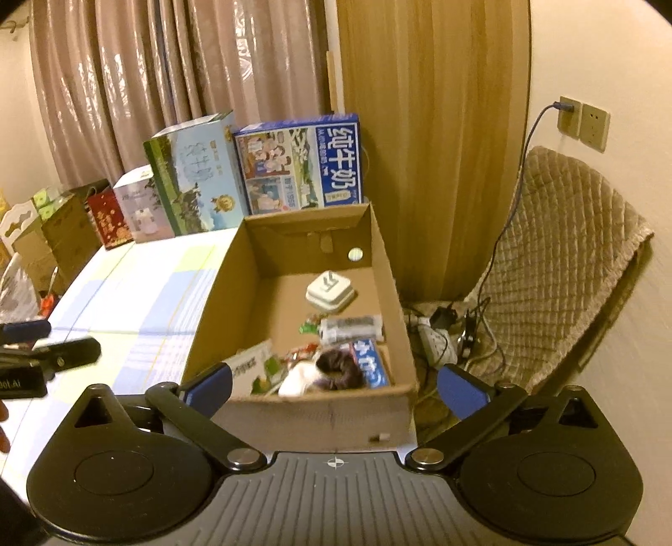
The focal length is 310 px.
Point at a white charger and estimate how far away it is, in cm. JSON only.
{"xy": [330, 292], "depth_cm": 49.1}
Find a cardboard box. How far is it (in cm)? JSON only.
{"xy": [192, 158], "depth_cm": 61.1}
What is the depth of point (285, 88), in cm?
132.4
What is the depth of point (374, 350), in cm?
39.4
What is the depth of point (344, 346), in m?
0.409
